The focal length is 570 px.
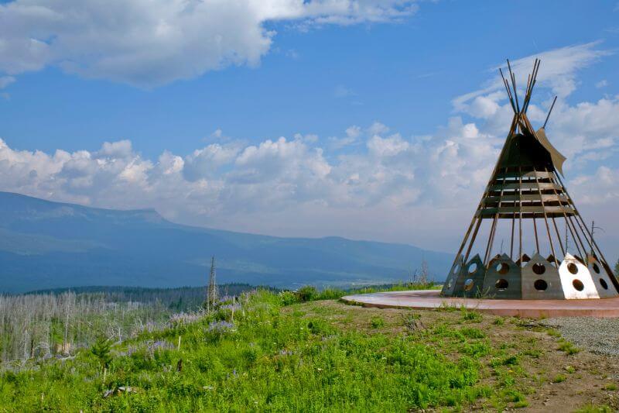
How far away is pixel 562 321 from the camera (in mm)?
12695

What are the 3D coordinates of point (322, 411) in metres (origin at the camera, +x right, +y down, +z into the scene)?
(0.19, 3.04, 8.51)

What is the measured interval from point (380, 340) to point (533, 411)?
13.2ft

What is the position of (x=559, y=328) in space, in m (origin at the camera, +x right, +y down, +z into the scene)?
(5.25, 2.56, 11.97)

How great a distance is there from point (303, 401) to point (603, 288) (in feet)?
40.8

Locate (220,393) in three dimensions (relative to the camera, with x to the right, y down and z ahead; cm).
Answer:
(-155, 327, 1002)

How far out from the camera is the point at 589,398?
26.7ft

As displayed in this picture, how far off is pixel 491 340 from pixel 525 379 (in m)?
2.09

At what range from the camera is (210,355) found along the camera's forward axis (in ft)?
41.0

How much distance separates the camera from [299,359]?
11125 millimetres

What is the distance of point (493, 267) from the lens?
17.4 m

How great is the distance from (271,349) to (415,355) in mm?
3446

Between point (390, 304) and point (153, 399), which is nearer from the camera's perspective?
point (153, 399)

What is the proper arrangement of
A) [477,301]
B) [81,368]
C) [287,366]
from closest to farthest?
1. [287,366]
2. [81,368]
3. [477,301]

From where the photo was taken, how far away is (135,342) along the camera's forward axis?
1603 cm

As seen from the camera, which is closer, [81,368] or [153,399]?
[153,399]

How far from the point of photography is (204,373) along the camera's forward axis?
11.5 m

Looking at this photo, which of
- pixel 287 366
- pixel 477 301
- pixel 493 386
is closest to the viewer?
pixel 493 386

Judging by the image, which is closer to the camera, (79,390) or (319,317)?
(79,390)

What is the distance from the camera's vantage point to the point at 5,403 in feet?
38.2

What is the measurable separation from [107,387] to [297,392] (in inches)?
167

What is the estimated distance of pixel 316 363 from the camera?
10.7m

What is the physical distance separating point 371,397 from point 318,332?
432 centimetres
